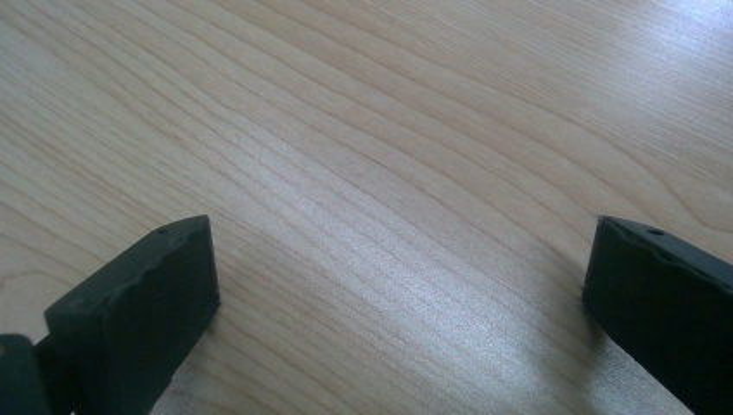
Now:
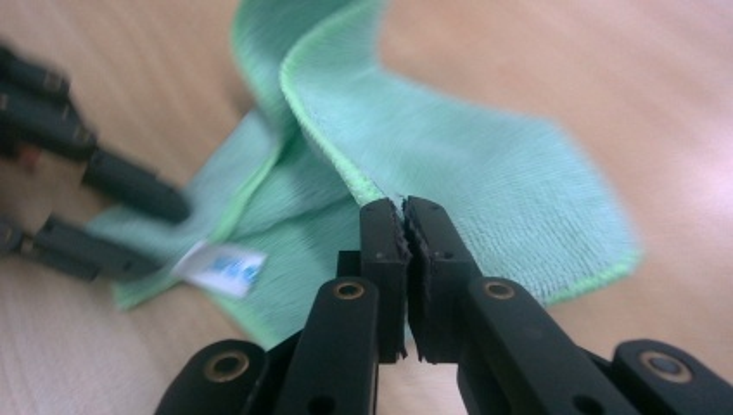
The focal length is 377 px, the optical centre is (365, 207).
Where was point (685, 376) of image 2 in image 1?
on the gripper
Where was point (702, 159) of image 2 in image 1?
out of view
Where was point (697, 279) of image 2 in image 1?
out of view
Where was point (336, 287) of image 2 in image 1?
on the gripper
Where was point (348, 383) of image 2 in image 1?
on the gripper
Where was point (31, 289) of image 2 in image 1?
out of view
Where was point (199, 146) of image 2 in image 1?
out of view
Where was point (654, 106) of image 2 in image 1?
out of view
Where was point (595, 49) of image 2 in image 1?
out of view
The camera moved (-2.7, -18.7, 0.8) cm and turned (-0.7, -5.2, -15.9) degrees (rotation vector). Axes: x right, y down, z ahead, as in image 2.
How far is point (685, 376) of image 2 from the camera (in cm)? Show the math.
Match in image 1: it moves with the camera, so can't triangulate
Depth by eye ≈ 5.2 cm
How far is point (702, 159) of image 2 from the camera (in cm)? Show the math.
Match in image 1: out of view, so can't triangulate
Depth by eye ≈ 20.7 cm
